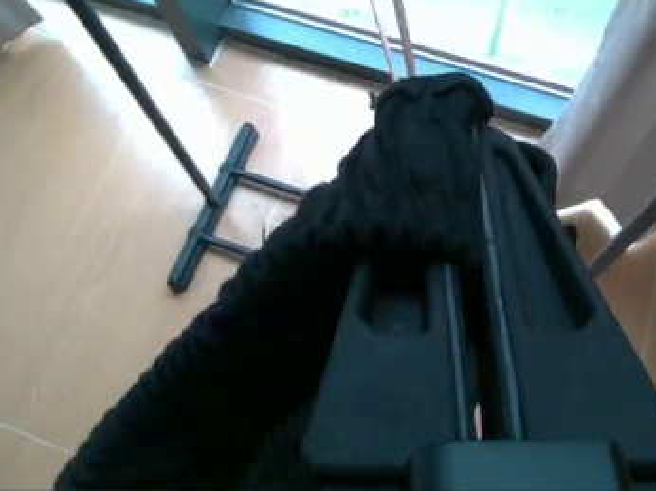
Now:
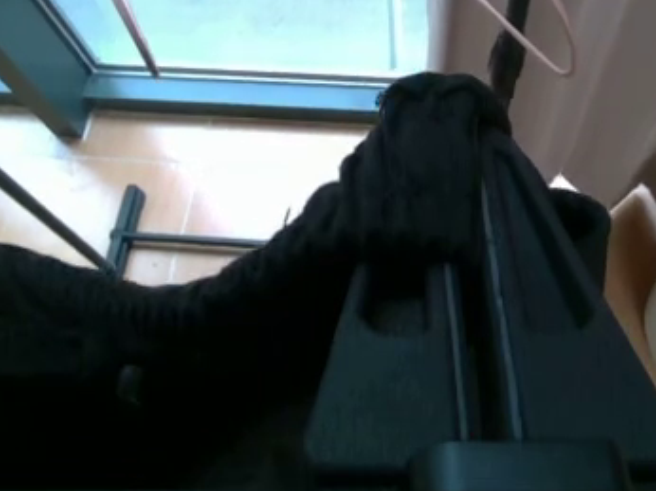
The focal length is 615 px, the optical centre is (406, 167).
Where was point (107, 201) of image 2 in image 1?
[222, 133]
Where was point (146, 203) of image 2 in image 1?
[258, 144]
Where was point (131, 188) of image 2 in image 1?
[247, 126]
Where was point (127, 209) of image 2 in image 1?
[240, 146]
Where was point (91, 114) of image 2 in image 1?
[223, 43]
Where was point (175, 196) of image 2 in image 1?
[285, 143]
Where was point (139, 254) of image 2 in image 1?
[242, 193]
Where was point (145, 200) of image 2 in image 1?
[257, 140]
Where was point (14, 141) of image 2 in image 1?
[147, 52]
